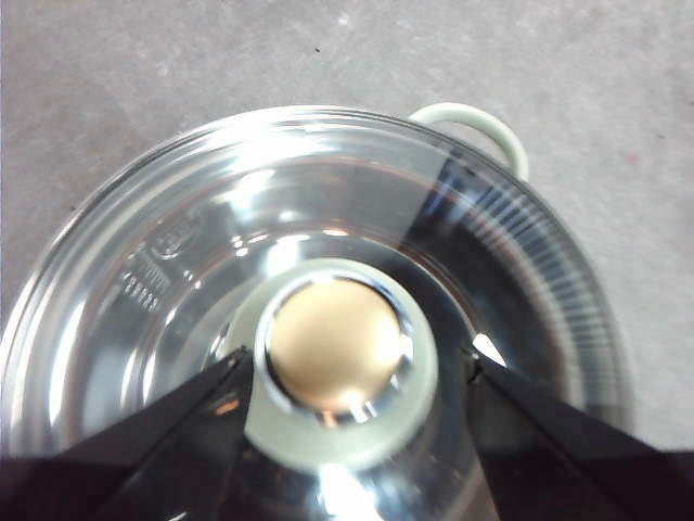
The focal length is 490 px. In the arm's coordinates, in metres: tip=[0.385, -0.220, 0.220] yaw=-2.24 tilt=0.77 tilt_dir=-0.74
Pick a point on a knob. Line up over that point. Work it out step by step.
Knob: pixel (331, 454)
Spot straight below the gripper: (352, 366)
Gap right in the picture ≈ -0.005 m
Gap up in the picture ≈ -0.022 m
Picture right, in the arm's axes = (cos(yaw), sin(yaw)) = (cos(-2.24), sin(-2.24)) = (-0.620, -0.784)
Picture up, in the arm's axes = (-sin(yaw), cos(yaw)) = (0.784, -0.620)
Move = gap right × picture right + gap up × picture up = -0.005 × (-0.620, -0.784) + (-0.022) × (0.784, -0.620) = (-0.014, 0.018) m
Goal = tip + move = (0.385, -0.220) + (-0.014, 0.018) = (0.371, -0.202) m
Length of the move = √((-0.014)² + 0.018²) = 0.023 m
Lined up to begin with (within 0.02 m)? 0.023 ≥ 0.02, so no
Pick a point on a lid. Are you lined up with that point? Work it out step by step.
Lid: pixel (196, 250)
Spot straight below the gripper: (352, 366)
Gap right in the picture ≈ -0.071 m
Gap up in the picture ≈ 0.072 m
Picture right, in the arm's axes = (cos(yaw), sin(yaw)) = (cos(-2.24), sin(-2.24)) = (-0.620, -0.784)
Picture up, in the arm's axes = (-sin(yaw), cos(yaw)) = (0.784, -0.620)
Move = gap right × picture right + gap up × picture up = -0.071 × (-0.620, -0.784) + 0.072 × (0.784, -0.620) = (0.100, 0.011) m
Goal = tip + move = (0.385, -0.220) + (0.100, 0.011) = (0.485, -0.209) m
Length of the move = √(0.100² + 0.011²) = 0.101 m
Lined up (within 0.02 m)? 0.101 ≥ 0.02, so no
